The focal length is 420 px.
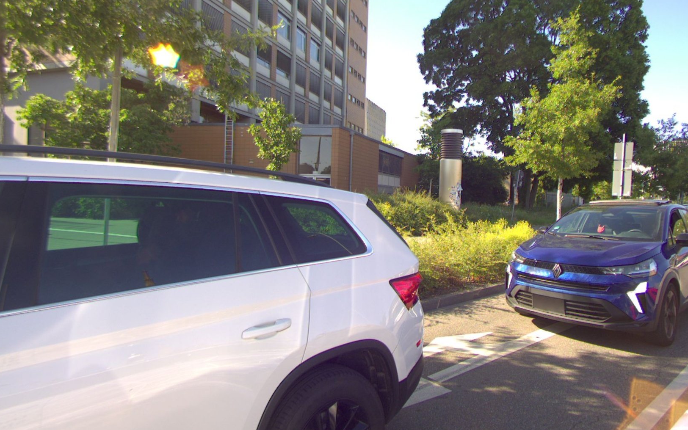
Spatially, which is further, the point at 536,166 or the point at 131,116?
the point at 131,116

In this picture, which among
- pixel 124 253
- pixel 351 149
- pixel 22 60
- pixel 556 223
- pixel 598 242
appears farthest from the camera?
pixel 351 149

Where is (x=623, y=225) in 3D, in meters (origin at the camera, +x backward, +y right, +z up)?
(-7.01, 4.79, -0.18)

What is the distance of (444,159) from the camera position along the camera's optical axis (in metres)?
17.9

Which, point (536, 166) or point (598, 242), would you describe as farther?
point (536, 166)

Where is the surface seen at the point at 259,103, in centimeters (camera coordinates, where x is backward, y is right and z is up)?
(-489, -98, 125)

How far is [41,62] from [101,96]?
19387mm

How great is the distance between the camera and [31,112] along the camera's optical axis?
1962 centimetres

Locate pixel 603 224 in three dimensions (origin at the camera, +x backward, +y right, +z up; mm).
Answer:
(-5628, 3572, -123)

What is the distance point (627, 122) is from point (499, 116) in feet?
29.1

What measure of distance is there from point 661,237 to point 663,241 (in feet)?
0.55

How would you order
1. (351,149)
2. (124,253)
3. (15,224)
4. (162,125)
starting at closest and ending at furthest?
(15,224)
(124,253)
(162,125)
(351,149)

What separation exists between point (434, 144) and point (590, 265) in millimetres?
18157

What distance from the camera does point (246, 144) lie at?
2432 cm

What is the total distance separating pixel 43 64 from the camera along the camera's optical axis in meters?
4.09

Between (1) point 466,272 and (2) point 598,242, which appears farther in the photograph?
(1) point 466,272

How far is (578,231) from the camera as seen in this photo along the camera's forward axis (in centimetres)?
547

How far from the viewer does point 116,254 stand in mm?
2758

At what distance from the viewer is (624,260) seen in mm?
4315

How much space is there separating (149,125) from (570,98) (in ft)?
59.7

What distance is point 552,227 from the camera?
19.8 ft

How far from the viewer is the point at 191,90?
483 centimetres

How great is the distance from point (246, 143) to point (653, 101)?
2783 cm
